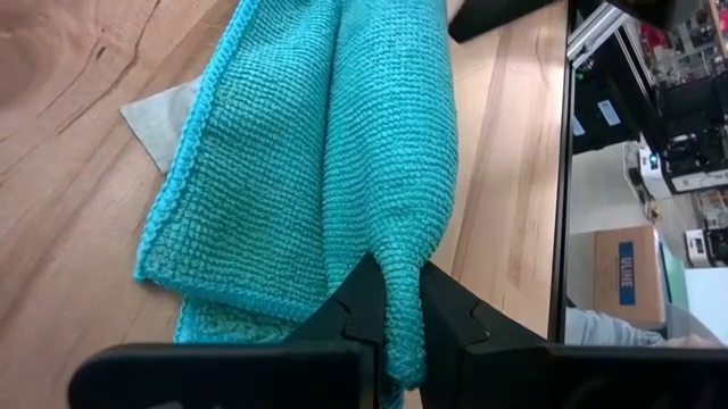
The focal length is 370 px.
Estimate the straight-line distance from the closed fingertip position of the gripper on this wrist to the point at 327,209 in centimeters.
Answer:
2.9

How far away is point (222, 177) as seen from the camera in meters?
0.113

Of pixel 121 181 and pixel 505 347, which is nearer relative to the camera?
pixel 505 347

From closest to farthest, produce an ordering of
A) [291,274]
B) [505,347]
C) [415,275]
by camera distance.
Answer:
[505,347], [415,275], [291,274]

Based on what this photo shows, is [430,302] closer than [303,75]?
Yes

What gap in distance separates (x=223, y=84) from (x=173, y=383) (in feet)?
0.342

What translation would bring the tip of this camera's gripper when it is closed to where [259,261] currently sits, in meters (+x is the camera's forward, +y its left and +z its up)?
(0.007, 0.044, 0.002)

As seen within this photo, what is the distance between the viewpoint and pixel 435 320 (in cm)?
7.2

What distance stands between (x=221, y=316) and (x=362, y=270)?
0.051 metres

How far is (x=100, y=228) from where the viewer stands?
9.9 cm

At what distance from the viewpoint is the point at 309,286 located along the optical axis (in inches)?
4.84

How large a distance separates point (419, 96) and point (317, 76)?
43mm

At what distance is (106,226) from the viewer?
100 millimetres

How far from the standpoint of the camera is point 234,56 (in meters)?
0.125

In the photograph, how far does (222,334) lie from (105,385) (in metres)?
0.080

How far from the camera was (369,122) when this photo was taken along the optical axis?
0.107 m

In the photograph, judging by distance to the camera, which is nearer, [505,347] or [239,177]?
[505,347]

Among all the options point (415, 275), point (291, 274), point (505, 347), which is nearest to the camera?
point (505, 347)

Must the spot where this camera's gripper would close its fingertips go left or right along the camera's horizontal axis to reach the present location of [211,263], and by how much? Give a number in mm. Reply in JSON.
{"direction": "left", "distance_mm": 56}

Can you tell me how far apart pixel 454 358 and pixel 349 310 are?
2.0 centimetres

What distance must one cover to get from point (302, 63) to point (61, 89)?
0.070m

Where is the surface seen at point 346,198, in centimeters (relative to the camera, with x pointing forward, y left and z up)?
(10.9, 0.6, 0.3)

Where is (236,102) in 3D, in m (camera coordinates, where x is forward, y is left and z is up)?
(0.118, 0.042, 0.034)

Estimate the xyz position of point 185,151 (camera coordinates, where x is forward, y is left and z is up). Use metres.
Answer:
(0.109, 0.054, 0.017)

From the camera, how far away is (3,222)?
0.088m

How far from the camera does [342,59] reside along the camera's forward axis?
0.390 ft
